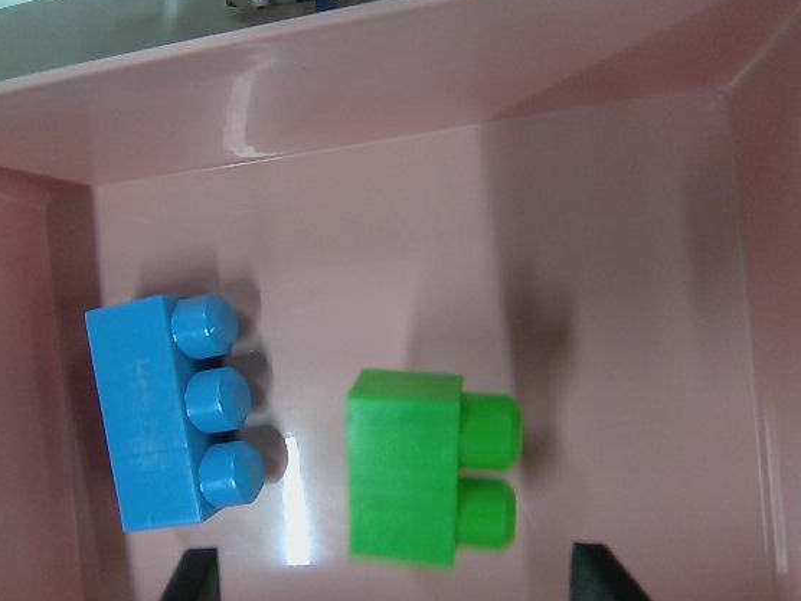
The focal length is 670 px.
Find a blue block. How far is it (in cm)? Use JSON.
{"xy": [164, 399], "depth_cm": 27.6}
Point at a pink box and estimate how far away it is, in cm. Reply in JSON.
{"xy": [527, 189], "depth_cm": 27.2}
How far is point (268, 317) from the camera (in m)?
0.300
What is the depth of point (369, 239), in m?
0.288
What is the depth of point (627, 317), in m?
0.265
